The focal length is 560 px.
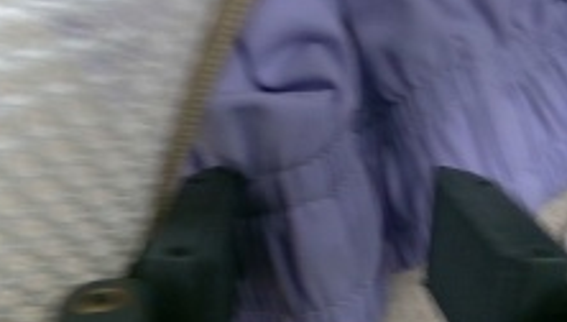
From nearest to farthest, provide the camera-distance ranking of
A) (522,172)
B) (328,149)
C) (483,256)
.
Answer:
(483,256)
(328,149)
(522,172)

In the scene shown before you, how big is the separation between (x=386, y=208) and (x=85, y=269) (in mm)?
69

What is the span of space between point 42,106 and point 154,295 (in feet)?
0.106

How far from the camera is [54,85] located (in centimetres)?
8.2

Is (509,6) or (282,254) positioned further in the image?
(509,6)

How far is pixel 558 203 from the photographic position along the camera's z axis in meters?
0.130

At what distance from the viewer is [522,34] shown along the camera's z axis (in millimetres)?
140

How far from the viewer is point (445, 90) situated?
5.12 inches

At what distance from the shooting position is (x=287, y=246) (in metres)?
0.107

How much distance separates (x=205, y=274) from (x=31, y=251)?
0.088 ft

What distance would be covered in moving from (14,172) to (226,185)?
0.033m

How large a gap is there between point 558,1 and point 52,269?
13.5cm

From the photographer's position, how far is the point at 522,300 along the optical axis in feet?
0.230

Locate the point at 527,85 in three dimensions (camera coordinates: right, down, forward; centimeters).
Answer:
(6.0, -1.8, 13.6)

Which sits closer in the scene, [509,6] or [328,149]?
[328,149]

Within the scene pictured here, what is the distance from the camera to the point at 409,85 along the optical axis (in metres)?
0.128

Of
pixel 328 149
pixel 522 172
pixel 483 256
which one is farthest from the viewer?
pixel 522 172

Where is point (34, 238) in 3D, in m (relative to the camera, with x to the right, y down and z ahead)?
(-0.037, 0.012, 0.082)

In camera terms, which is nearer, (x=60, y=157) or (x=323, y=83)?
(x=60, y=157)

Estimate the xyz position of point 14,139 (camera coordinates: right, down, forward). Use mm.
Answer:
(-39, -3, 81)

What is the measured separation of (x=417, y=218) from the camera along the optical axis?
0.411ft

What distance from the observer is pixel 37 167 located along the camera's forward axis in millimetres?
83

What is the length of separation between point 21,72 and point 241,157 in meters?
0.039
